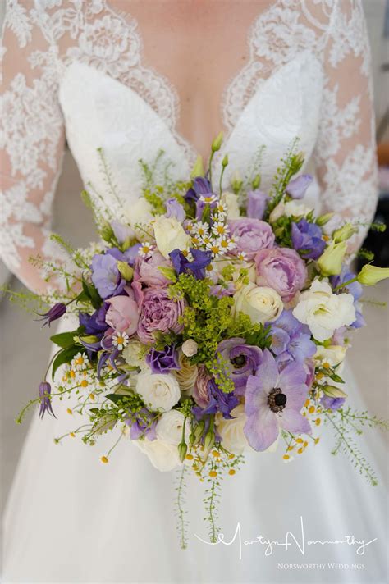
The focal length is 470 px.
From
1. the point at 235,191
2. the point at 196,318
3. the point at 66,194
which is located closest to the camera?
the point at 196,318

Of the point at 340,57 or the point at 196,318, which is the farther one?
the point at 340,57

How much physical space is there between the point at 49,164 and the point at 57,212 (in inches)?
80.4

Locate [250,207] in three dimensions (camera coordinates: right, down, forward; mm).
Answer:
(109, -165, 907)

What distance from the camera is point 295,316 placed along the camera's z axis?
2.35 ft

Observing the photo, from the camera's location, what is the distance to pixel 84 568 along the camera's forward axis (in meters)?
1.03

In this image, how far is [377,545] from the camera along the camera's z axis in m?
1.08

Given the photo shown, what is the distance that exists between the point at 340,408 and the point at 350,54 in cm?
86

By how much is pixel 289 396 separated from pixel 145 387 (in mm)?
211

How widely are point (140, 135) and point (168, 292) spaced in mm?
632

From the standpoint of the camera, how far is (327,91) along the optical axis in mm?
1171

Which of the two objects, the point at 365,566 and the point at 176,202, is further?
the point at 365,566

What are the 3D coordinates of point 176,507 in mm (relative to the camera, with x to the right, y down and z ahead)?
(-41, 474, 1025)

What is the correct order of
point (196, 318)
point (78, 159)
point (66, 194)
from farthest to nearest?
point (66, 194) → point (78, 159) → point (196, 318)

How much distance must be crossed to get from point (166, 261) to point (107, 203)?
602mm

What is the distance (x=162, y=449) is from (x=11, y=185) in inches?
31.4

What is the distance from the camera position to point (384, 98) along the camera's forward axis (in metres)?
3.45

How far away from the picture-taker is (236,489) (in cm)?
106

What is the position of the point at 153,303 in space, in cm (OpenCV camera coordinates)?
(-6, 2, 70)

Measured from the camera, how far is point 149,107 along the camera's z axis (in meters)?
1.15

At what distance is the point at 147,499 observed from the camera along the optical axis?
1.04m

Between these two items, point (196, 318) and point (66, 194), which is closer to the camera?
point (196, 318)

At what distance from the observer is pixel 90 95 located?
1133mm
